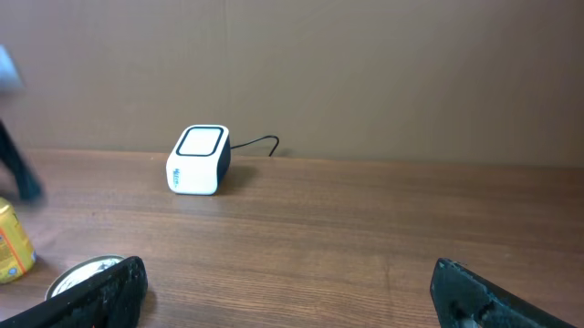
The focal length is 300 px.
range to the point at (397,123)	24 inches
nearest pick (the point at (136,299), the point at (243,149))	the point at (136,299)
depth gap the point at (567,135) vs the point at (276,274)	9 inches
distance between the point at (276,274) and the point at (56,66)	27 inches
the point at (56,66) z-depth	26 inches
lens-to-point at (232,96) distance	25 inches
